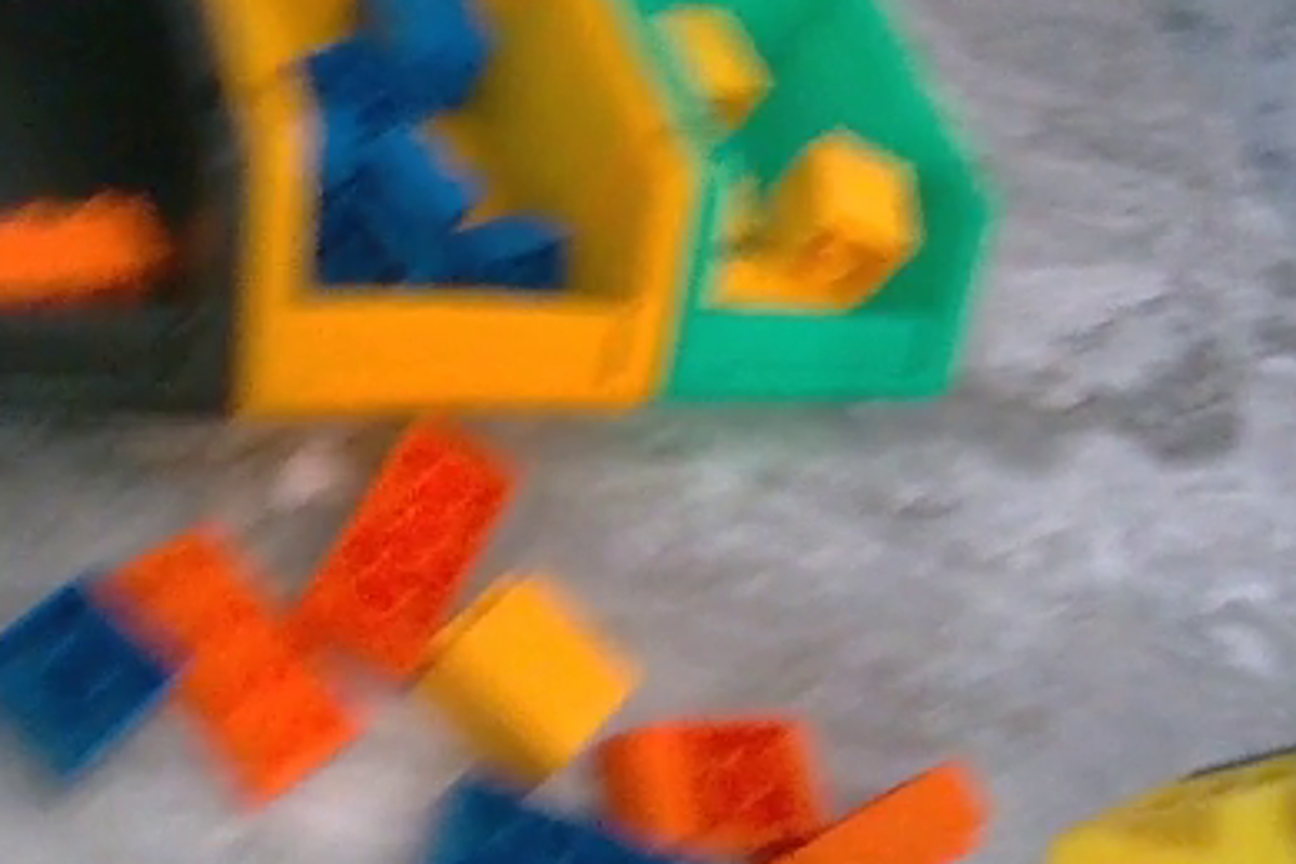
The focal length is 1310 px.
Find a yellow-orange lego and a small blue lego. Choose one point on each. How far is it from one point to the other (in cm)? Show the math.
Yellow-orange lego: at (520, 669), depth ≈ 30.9 cm
Small blue lego: at (423, 28), depth ≈ 40.2 cm
Difference across the image ≈ 18.9 cm
Depth difference = 40.2 − 30.9 = 9.3 cm
Total distance = √(difference across the image² + depth difference²) = √(18.9² + 9.3²) = 21.1 cm
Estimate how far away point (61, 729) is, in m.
0.27
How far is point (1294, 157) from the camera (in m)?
0.78
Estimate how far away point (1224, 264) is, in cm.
64.5
